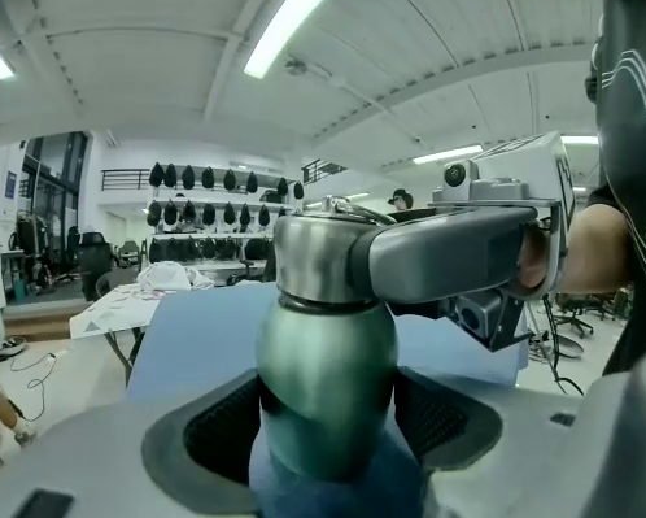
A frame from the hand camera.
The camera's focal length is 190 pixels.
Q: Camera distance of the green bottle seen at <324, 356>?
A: 0.071 metres
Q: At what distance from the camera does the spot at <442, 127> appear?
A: 2.539 metres
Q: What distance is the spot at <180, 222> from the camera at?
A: 1.901 metres
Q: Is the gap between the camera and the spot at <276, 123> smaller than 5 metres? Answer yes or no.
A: yes
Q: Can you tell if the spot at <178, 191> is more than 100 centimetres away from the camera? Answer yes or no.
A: yes
